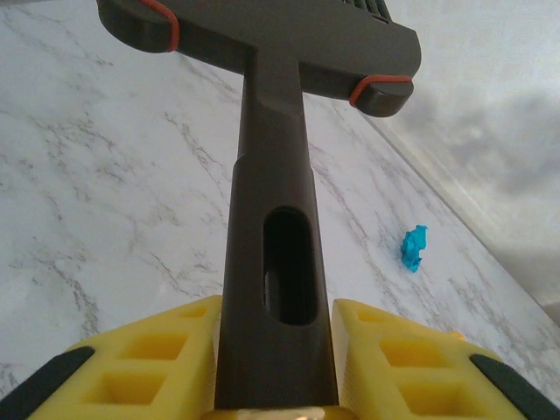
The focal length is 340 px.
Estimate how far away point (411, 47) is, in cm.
15.7
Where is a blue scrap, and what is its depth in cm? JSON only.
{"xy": [412, 248], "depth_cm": 43.4}
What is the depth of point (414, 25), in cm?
50.2
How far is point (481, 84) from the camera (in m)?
0.505
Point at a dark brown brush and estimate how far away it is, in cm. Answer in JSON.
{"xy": [271, 236], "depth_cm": 8.7}
